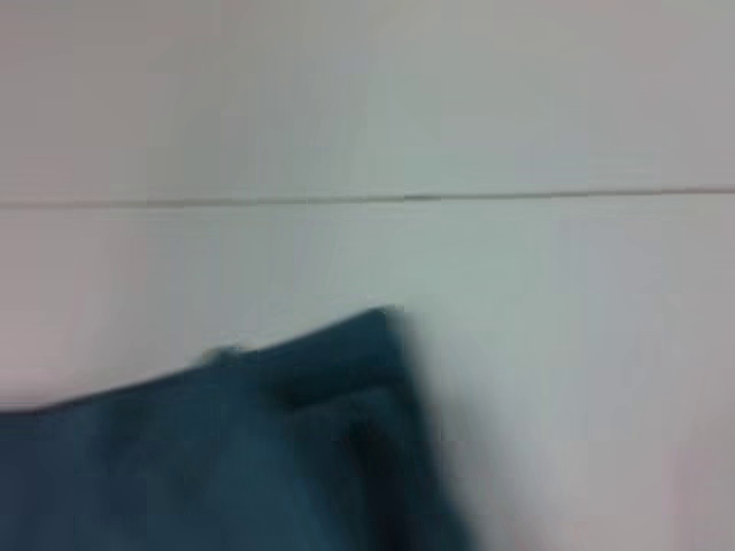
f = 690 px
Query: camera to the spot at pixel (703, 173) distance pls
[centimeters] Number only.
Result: 32.1
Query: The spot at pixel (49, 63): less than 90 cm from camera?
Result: yes
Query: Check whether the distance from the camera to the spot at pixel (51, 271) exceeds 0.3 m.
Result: yes
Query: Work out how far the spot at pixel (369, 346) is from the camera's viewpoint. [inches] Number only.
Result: 12.4
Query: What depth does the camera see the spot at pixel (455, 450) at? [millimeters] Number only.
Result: 281
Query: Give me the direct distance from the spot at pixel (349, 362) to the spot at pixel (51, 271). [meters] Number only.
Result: 0.189
